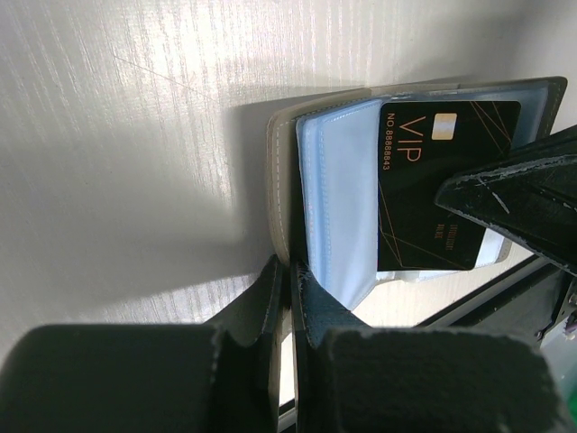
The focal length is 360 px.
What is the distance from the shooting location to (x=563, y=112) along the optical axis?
23.6cm

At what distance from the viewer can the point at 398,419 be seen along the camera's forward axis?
0.093ft

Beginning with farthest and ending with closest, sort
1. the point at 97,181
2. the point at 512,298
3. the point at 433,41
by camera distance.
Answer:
the point at 512,298, the point at 433,41, the point at 97,181

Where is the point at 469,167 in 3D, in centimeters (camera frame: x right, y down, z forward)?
(8.1, -2.6, 15.8)

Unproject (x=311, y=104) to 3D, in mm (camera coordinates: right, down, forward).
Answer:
(8, -44, 129)

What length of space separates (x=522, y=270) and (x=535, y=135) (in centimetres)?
19.6

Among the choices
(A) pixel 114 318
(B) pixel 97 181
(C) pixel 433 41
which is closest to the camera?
(B) pixel 97 181

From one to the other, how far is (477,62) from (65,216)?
19.3 centimetres

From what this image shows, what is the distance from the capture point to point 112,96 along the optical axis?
0.330ft

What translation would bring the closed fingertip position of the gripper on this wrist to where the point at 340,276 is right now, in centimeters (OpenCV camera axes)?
(2.4, 0.6, 1.0)

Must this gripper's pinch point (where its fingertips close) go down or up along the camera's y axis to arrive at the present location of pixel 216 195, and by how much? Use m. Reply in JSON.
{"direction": "up", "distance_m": 0.028}

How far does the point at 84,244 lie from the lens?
0.373 ft

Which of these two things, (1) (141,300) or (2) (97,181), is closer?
(2) (97,181)

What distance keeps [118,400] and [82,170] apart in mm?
94

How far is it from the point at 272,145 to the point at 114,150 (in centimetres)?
5.0

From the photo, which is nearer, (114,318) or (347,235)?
(114,318)

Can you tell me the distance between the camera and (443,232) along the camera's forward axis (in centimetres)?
17.3

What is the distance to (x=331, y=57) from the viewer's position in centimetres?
13.2

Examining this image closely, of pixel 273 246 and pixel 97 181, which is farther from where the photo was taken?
pixel 273 246

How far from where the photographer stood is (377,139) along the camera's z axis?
0.498 ft

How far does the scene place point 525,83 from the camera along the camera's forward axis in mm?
157

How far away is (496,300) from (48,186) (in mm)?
338

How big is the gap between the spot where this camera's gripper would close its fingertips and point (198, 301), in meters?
0.04

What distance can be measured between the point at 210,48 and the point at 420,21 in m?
0.09

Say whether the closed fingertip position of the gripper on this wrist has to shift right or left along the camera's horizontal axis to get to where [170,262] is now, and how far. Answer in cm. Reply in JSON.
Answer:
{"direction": "left", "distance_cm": 4.3}

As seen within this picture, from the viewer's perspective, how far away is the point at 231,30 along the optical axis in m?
0.11

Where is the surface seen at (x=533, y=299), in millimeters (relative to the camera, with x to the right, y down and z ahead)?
(242, 75, 347)
